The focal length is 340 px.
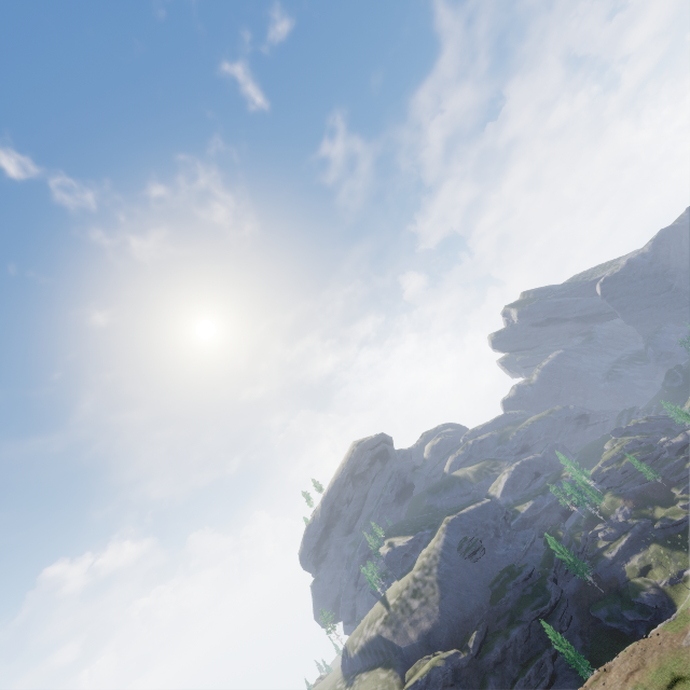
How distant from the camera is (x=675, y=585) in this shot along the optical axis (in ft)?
230

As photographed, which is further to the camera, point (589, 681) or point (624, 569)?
point (624, 569)

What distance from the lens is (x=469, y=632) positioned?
78.9m

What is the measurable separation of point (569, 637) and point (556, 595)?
9.52 meters

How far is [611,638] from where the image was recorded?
72.4 m

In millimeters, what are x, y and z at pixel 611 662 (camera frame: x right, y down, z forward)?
(30865, 36726, 39906)

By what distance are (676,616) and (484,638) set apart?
174 ft

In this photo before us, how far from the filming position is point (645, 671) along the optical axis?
117ft

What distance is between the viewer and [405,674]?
75.6 metres

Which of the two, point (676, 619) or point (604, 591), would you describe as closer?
point (676, 619)

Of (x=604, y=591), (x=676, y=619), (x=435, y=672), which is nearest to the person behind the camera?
(x=676, y=619)

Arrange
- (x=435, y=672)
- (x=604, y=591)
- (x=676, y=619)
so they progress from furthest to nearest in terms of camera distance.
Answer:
(x=604, y=591)
(x=435, y=672)
(x=676, y=619)

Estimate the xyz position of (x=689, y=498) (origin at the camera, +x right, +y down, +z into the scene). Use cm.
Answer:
(7838, 3496, 7850)

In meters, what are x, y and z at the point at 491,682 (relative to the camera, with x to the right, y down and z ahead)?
(29.56, 68.39, 69.81)

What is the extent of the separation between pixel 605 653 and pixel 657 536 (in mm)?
28192

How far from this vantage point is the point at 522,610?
258 ft

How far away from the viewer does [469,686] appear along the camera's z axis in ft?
231

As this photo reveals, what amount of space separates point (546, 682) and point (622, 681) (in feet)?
150

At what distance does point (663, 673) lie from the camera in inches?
1341

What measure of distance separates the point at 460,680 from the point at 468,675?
2004 mm

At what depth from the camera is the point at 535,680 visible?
69.0 meters

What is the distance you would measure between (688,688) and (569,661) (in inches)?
1801
